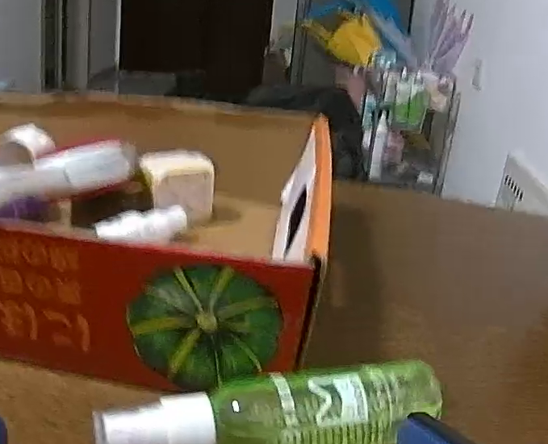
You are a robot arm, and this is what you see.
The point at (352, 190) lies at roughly 50.1 centimetres from the camera.
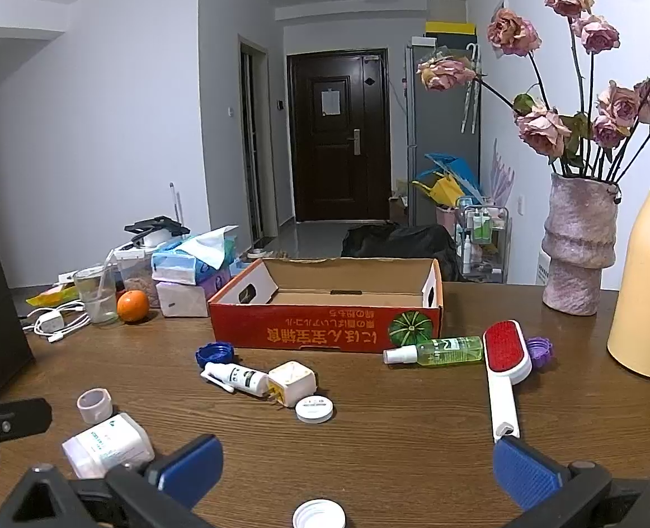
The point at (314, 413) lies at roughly 42.5 centimetres from the camera.
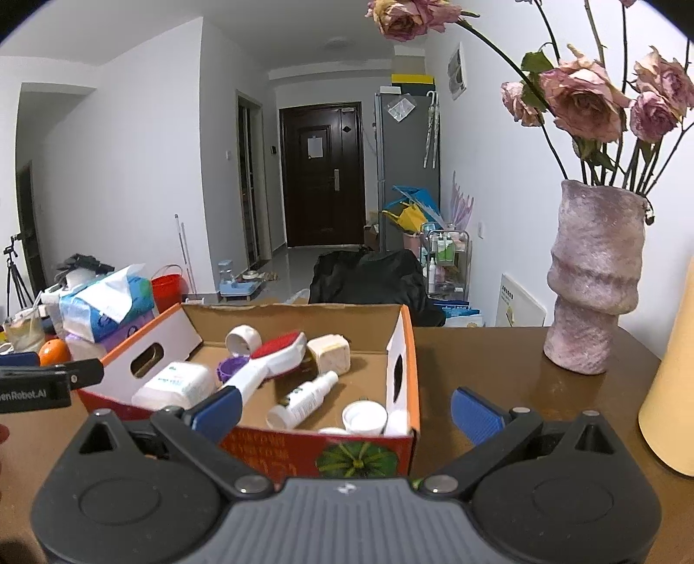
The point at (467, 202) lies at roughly 180.7 centimetres from the camera.
